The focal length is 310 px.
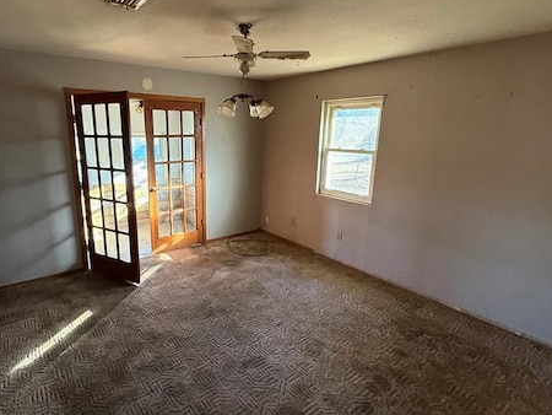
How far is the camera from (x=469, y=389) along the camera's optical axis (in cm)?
231

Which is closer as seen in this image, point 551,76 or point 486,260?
point 551,76

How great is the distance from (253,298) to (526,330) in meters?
2.29

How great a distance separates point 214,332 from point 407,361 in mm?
1489

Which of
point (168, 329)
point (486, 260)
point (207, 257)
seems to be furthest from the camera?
point (207, 257)

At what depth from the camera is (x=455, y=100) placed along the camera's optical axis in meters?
3.03

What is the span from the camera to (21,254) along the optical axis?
2922mm

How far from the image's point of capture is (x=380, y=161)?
3634 mm

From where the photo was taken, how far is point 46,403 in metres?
1.76

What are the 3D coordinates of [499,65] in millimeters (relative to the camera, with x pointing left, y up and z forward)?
(-1738, 1139, 2759)

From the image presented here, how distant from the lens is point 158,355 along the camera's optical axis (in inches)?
89.0

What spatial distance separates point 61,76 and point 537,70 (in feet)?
13.6

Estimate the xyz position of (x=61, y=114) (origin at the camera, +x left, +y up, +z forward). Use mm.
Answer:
(2271, 981, 2946)

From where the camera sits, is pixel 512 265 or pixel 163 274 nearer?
pixel 512 265

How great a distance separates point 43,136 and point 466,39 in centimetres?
395

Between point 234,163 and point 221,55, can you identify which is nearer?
point 221,55

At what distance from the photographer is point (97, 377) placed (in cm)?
199

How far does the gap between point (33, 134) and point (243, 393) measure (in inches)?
121

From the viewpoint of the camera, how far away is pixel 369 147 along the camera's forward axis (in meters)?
3.80

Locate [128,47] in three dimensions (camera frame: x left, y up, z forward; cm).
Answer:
(137, 147, 263)

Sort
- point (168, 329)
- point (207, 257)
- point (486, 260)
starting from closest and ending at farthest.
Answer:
point (168, 329) → point (486, 260) → point (207, 257)

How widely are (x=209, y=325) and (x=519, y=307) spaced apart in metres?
2.59

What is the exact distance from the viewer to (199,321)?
2.72m
